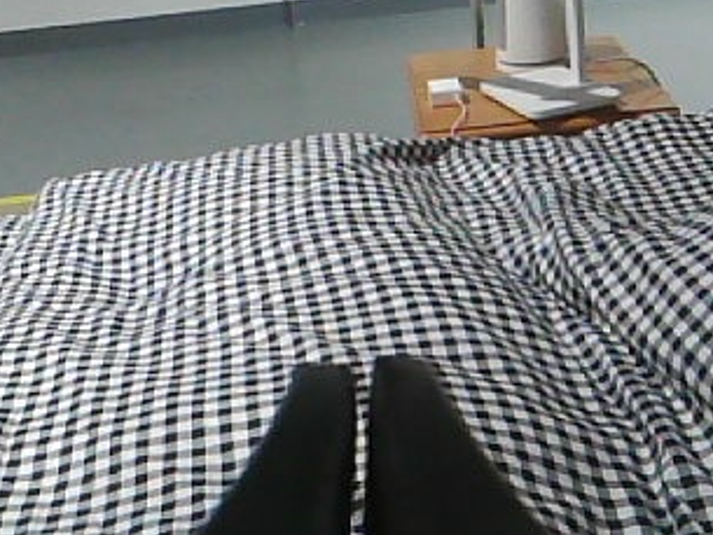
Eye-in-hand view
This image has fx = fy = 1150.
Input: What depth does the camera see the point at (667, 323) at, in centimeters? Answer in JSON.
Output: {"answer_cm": 93.6}
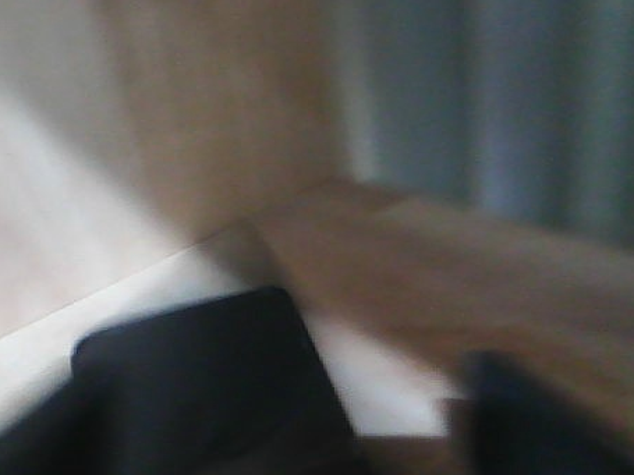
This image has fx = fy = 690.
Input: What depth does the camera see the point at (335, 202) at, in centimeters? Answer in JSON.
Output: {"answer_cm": 34.6}
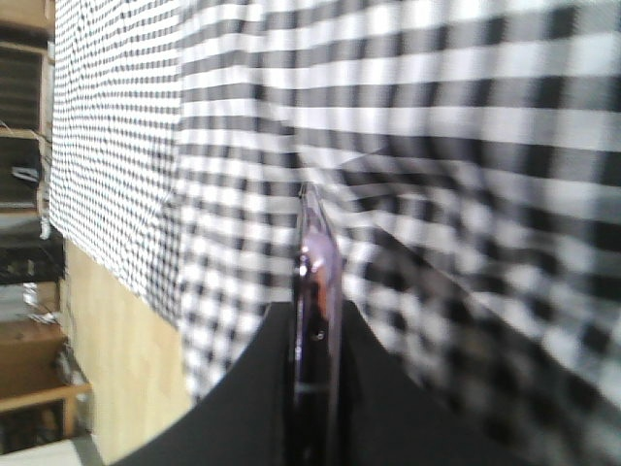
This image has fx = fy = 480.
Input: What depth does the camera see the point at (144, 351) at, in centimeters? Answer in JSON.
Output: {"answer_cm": 200.5}
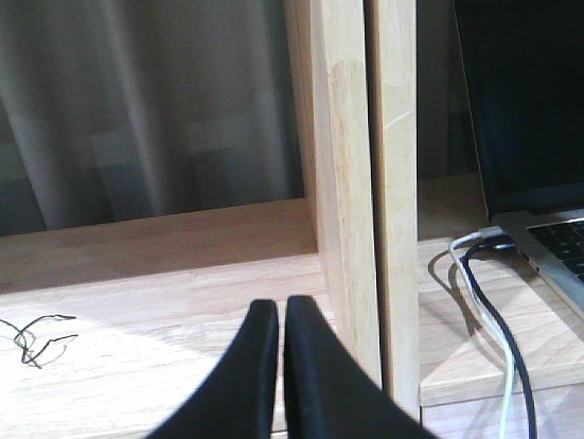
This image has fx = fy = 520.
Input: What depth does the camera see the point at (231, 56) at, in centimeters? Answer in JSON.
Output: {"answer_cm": 59.2}
